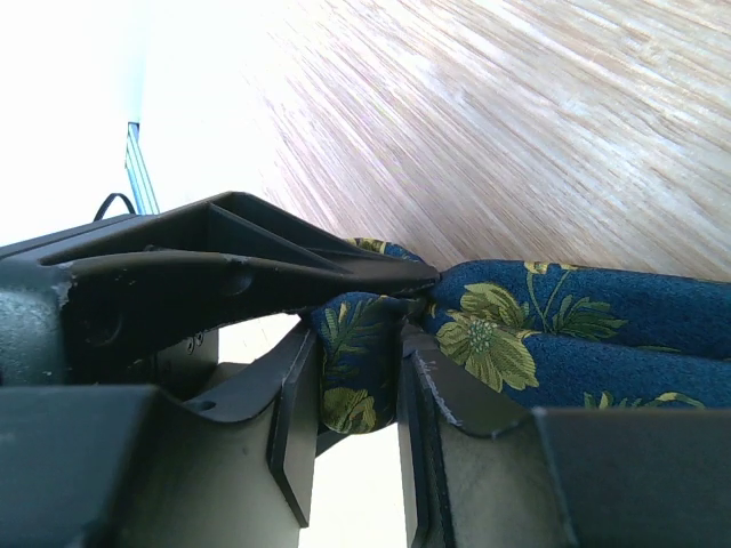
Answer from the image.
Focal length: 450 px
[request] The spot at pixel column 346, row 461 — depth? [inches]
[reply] 8.8 inches
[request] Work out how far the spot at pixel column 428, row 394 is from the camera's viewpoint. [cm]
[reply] 8.5 centimeters
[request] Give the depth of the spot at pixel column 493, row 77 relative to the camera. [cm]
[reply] 14.0 centimeters
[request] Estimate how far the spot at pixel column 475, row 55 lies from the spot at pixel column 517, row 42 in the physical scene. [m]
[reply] 0.016 meters
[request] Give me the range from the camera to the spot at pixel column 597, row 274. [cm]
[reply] 11.3 centimeters
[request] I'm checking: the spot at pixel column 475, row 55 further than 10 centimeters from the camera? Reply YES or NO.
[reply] YES
